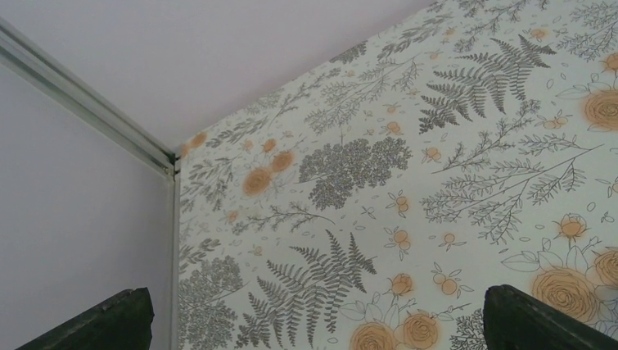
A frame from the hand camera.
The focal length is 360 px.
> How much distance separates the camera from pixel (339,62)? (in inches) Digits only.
19.6
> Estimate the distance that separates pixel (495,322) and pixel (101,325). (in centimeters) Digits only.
9.2
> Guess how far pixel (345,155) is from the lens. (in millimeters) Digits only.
406
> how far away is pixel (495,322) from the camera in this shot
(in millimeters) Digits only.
88
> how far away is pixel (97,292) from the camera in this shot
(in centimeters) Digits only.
38.2
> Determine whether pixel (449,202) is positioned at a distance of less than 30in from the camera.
yes
